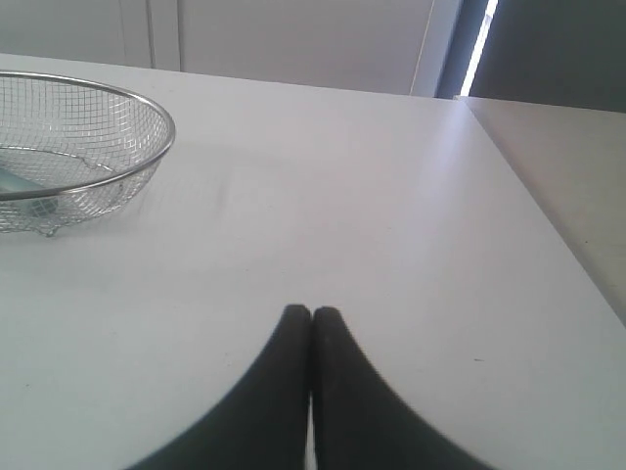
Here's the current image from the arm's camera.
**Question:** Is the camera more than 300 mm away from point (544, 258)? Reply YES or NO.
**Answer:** YES

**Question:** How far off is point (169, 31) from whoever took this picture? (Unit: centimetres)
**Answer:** 104.7 cm

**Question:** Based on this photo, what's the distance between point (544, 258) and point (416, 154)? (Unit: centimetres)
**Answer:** 19.6 cm

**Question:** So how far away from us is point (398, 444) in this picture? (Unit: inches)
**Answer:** 2.4 in

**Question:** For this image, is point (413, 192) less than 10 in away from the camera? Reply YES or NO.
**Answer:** NO

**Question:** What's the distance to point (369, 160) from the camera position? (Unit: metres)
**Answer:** 0.540 m

